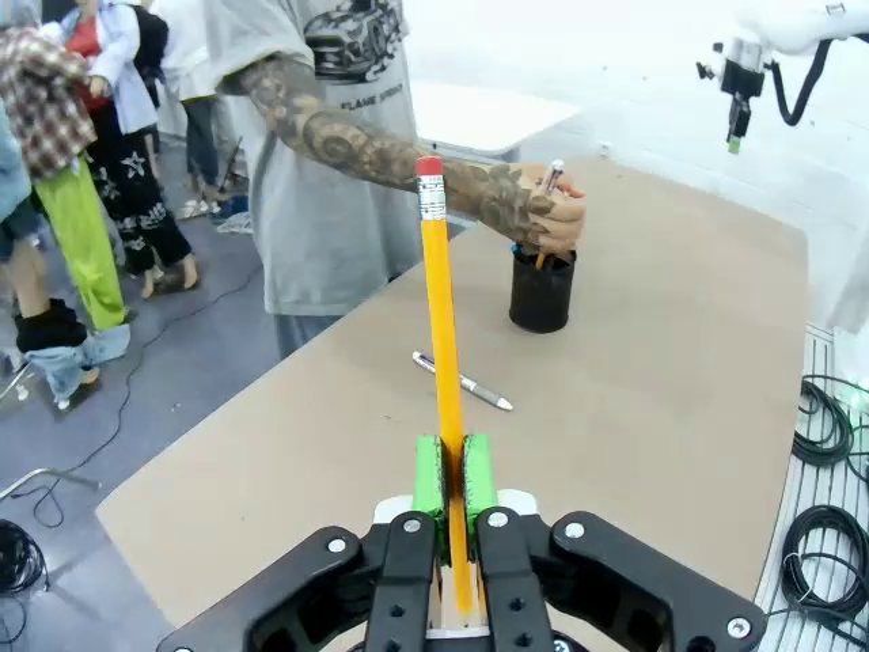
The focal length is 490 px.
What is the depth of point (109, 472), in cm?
151.4
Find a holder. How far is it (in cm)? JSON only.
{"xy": [542, 285], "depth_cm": 59.0}
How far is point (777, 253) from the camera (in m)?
0.77
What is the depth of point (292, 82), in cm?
56.4
